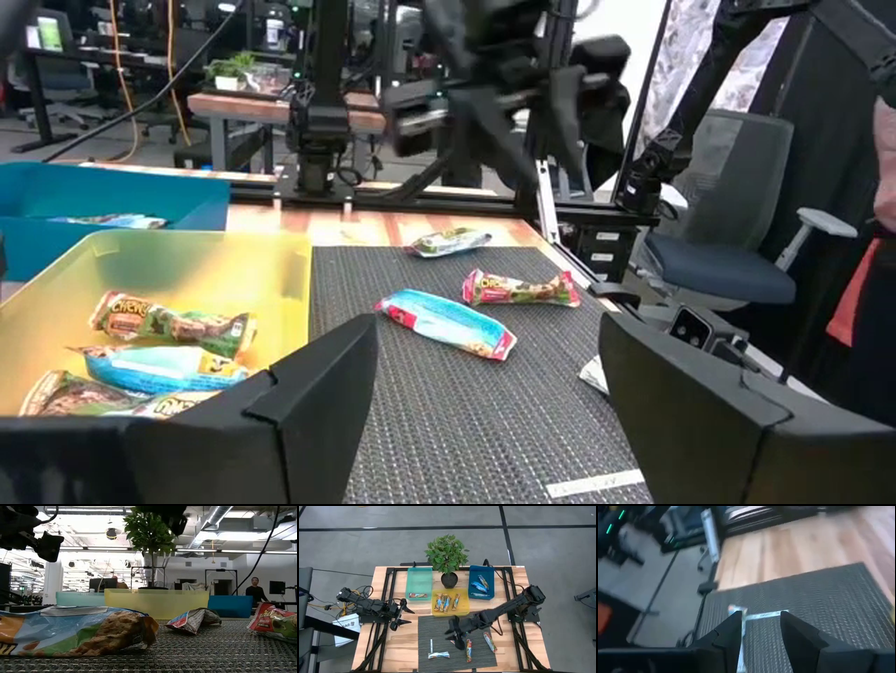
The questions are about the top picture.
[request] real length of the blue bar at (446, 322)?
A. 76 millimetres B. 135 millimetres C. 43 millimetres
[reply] B
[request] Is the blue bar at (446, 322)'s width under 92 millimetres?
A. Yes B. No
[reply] A
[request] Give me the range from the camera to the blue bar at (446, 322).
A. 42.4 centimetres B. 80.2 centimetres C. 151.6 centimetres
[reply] A
